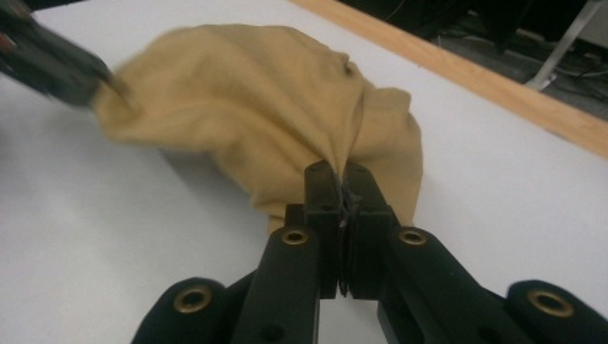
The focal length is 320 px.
Of the spot at (45, 214) and the spot at (333, 260), the more remote from the camera is the spot at (45, 214).
Comparing the spot at (241, 237) and the spot at (536, 41), the more distant object is the spot at (536, 41).
From the viewpoint of this photo, the spot at (481, 38) is 177.3 cm away.
The z-distance from the camera to the spot at (74, 84) is 15.3 cm.
The distance separating the spot at (481, 38) and the spot at (536, 41) is roughly 28.5 cm.
